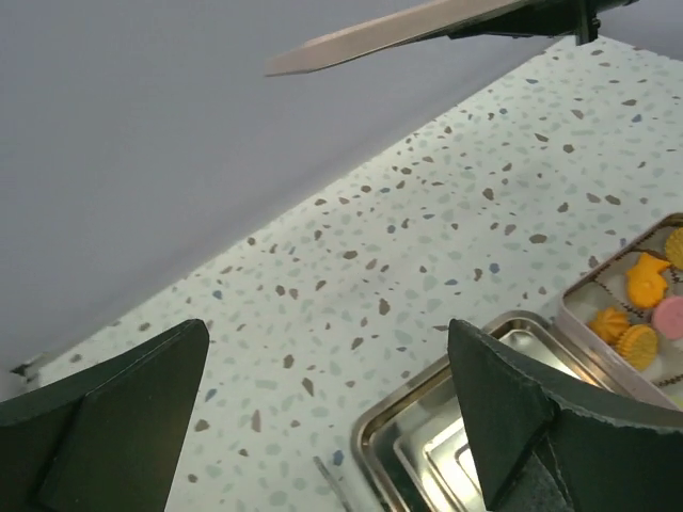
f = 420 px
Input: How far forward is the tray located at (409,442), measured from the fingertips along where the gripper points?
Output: 6.6 centimeters
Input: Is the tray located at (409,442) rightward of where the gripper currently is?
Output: yes
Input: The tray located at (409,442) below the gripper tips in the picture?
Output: yes
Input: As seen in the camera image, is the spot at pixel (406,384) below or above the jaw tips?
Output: below
